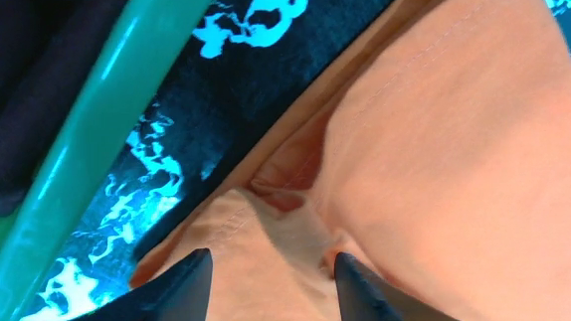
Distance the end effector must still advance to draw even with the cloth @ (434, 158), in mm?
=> Roughly 49 millimetres
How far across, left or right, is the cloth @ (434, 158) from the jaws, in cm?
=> Right: 7.2 centimetres
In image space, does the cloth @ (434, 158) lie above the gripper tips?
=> Yes
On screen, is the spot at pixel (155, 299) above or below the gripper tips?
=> Below
